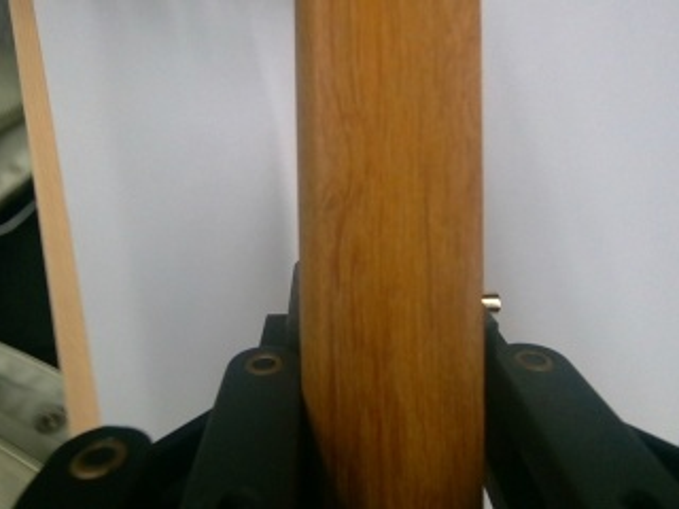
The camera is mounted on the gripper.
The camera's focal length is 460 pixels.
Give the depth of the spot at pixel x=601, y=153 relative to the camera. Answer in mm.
Maybe 254mm.

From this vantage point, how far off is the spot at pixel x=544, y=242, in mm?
That's 248mm.

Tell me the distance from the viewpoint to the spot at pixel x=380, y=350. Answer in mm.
The camera is 66mm from the spot at pixel x=380, y=350.

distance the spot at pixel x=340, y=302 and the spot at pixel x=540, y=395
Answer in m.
Straight line: 0.032m.

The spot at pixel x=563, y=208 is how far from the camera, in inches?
Its depth is about 9.9in.

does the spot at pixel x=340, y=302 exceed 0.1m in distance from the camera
no

